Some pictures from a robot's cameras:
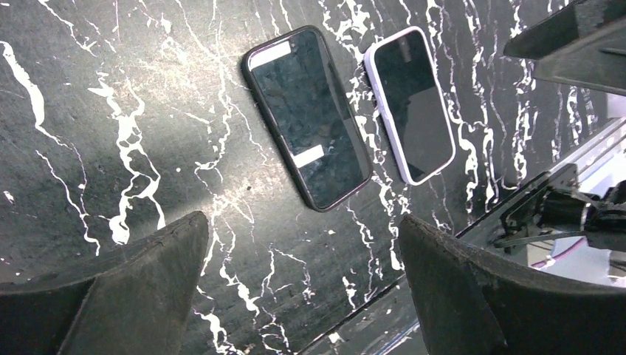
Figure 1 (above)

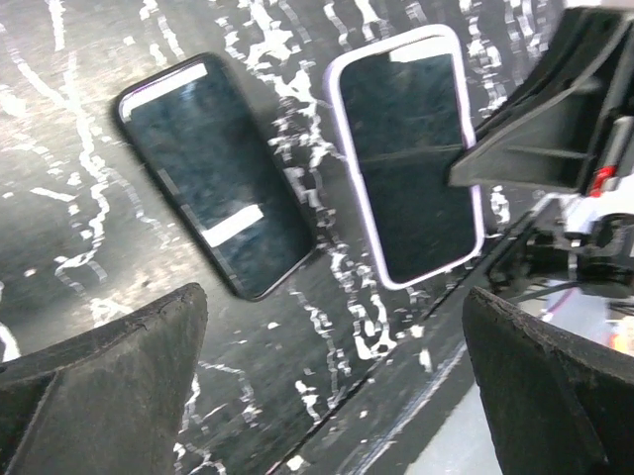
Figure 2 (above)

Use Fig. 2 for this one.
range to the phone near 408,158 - 9.7 inches
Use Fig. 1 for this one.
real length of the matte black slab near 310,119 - 5.9 inches
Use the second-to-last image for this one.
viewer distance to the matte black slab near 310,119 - 10.7 inches
